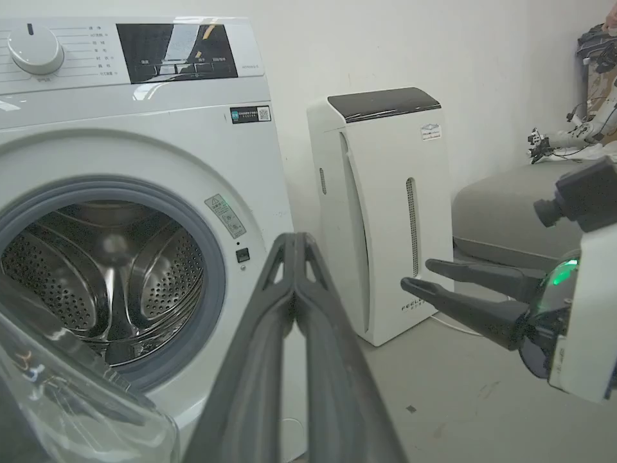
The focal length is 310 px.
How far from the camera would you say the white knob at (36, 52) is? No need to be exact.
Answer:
Looks like 352 mm.
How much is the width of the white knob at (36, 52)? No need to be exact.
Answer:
About 53 mm across.
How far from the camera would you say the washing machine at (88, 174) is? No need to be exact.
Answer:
It's roughly 414 mm from the lens.
